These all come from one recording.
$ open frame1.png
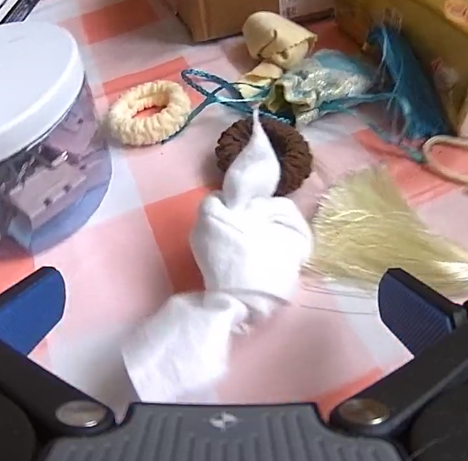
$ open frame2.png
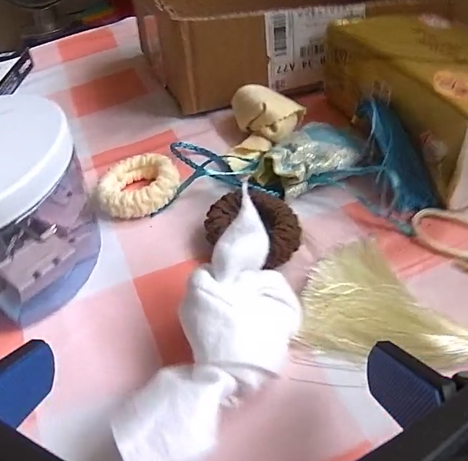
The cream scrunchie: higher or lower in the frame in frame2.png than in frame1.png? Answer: lower
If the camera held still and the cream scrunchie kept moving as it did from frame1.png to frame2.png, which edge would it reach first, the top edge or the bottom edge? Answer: the bottom edge
